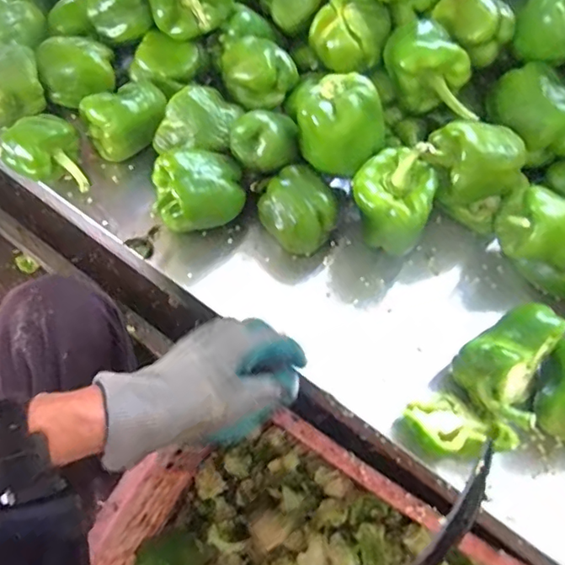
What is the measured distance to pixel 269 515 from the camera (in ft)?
2.233

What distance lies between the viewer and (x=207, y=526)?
0.714 meters

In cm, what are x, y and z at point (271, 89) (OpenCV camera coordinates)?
(-1.2, -20.4, 56.4)

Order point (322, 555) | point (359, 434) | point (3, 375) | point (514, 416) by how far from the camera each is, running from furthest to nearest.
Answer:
1. point (322, 555)
2. point (359, 434)
3. point (514, 416)
4. point (3, 375)

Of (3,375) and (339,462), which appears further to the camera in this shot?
(339,462)

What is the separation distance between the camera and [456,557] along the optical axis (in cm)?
70.1

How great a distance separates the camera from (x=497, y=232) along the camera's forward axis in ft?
1.780

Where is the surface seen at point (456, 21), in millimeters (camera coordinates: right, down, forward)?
(173, -259, 528)

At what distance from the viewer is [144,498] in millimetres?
570

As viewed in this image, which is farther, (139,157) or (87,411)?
(139,157)

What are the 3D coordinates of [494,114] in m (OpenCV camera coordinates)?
(0.210, -0.167, 0.535)

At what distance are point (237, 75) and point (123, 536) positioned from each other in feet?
1.583

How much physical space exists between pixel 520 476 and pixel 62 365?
0.393m

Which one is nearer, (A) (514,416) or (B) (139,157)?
(A) (514,416)

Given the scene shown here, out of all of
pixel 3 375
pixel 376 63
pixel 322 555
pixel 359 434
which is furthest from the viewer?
pixel 322 555

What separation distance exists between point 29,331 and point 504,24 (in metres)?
0.498

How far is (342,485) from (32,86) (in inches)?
23.20

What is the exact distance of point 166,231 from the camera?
0.557 metres

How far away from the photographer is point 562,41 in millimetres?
491

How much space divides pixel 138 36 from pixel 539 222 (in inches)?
17.92

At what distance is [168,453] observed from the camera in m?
0.562

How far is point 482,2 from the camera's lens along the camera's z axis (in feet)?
1.665

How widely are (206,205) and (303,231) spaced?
0.319ft
